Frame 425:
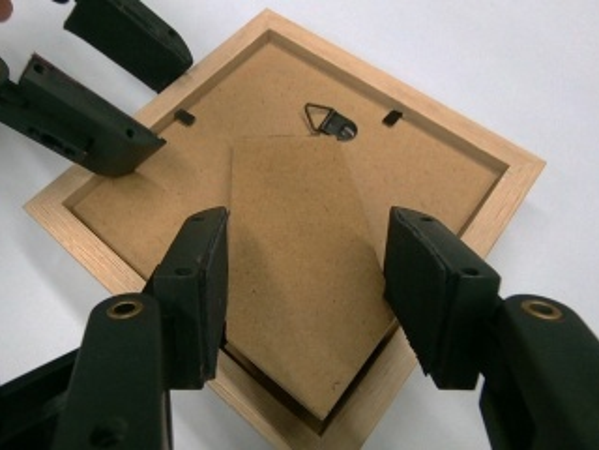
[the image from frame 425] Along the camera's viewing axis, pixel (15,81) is 178 mm out.
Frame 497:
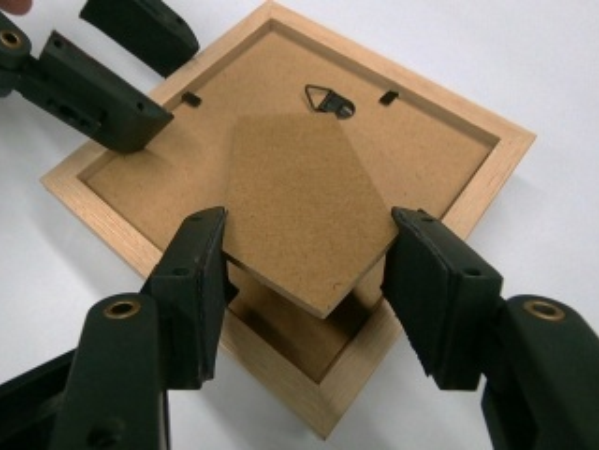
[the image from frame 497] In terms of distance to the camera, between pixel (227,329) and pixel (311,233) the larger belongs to pixel (227,329).
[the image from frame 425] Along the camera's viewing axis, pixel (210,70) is 149 mm out.
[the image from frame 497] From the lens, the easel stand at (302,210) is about 94 mm away.
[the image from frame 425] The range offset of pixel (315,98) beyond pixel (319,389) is 67 mm.
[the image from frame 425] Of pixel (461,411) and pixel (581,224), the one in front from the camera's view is pixel (461,411).
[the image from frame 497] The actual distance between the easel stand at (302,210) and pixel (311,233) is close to 8 mm.
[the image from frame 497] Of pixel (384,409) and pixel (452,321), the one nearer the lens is pixel (452,321).
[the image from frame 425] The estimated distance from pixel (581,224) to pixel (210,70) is 154 mm.
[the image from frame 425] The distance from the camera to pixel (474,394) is 135 mm.
